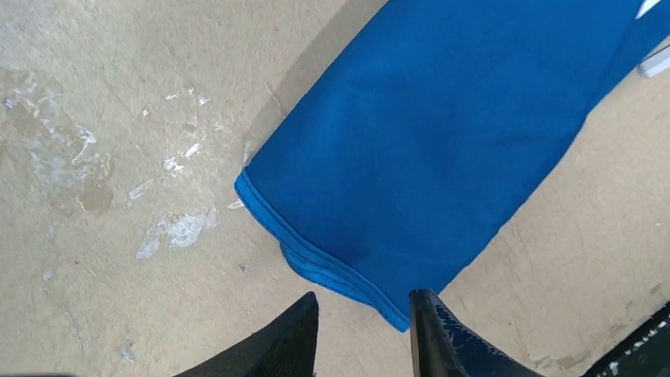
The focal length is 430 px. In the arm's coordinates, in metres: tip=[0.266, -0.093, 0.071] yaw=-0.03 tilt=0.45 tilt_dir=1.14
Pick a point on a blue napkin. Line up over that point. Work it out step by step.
Blue napkin: at (425, 134)
Spot straight below the gripper: (358, 251)
Gap right in the image ≈ 0.028 m
Gap up in the image ≈ 0.048 m
Image right, in the arm's axes = (cos(yaw), sin(yaw)) = (cos(-0.03), sin(-0.03)) = (1.000, -0.030)
Image up, in the arm's axes = (-sin(yaw), cos(yaw)) = (0.030, 1.000)
Move = gap right * image right + gap up * image up = 0.028 * (1.000, -0.030) + 0.048 * (0.030, 1.000) = (0.029, 0.047) m
Target = tip + move = (0.266, -0.093) + (0.029, 0.047) = (0.295, -0.046) m
Distance to move = sqrt(0.029^2 + 0.047^2) = 0.055 m
Lined up to begin with (within 0.02 m)? 0.055 >= 0.02, so no
